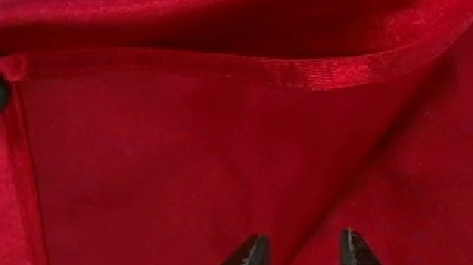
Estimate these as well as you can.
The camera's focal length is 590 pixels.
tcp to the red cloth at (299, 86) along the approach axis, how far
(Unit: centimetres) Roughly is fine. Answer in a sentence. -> Along the gripper's pointing direction, the red cloth at (299, 86) lies ahead of the fingertips by 5 centimetres.
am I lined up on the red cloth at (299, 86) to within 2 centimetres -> Yes.
